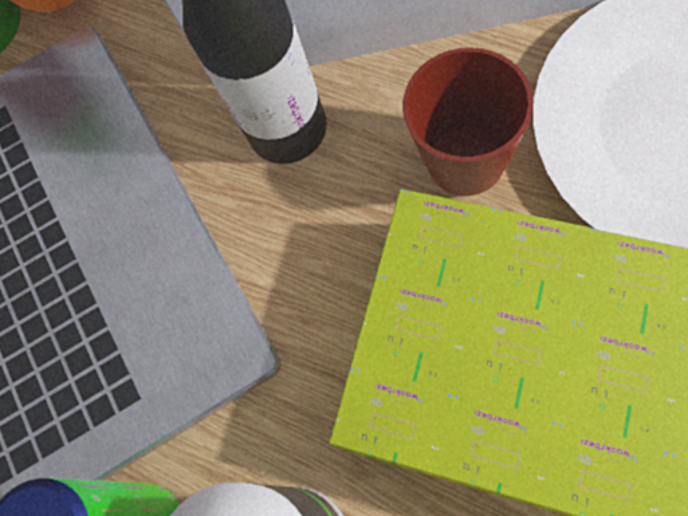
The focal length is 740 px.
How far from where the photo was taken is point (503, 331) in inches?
16.16

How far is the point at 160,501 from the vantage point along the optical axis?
0.437 meters

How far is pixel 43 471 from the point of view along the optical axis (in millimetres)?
477

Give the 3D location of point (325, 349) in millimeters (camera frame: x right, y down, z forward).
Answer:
(-12, 60, 486)

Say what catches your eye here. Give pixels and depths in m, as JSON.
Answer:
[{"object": "box", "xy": [588, 374], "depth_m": 0.397}]

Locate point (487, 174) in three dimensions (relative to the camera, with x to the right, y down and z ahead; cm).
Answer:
(9.0, -5.2, 46.1)

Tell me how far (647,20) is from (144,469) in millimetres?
456

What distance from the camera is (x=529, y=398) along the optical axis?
39.8cm

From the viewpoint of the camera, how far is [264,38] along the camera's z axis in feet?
1.312

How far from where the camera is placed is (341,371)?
1.576 ft

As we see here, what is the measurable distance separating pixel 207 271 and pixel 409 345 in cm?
16.1

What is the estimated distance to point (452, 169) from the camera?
0.446 metres

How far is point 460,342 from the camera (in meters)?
0.412
